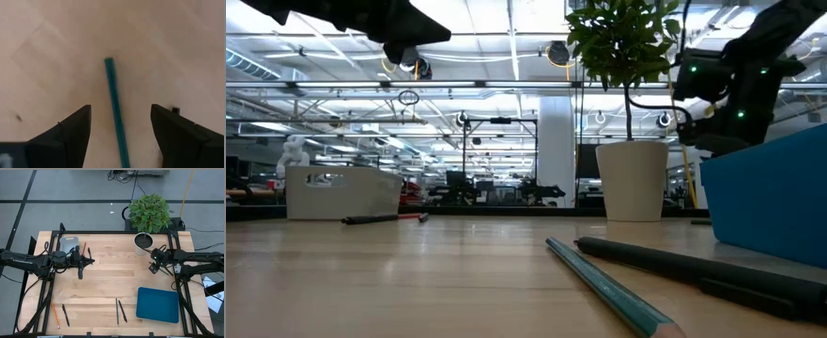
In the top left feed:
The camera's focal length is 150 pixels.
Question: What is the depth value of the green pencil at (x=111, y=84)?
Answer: The depth is 0.130 m.

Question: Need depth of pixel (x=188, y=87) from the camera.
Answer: Somewhere near 0.134 m.

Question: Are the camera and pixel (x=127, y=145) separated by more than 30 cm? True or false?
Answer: false

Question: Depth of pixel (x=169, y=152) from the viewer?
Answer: 0.080 m from the camera.

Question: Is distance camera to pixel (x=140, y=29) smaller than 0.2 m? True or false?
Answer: true

